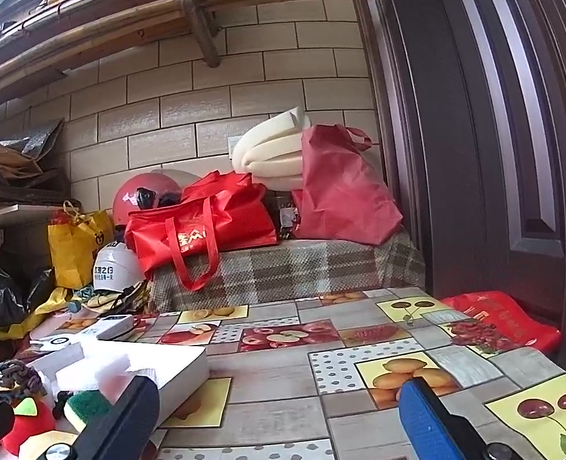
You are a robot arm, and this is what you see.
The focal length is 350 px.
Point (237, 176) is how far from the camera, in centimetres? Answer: Around 96.6 centimetres
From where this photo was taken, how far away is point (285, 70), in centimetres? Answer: Around 125.3 centimetres
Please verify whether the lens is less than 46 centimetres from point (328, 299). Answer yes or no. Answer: No
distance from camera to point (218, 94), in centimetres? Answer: Around 124.9 centimetres
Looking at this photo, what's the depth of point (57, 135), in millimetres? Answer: Around 1193 millimetres
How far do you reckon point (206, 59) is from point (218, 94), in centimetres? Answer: Around 14.6 centimetres
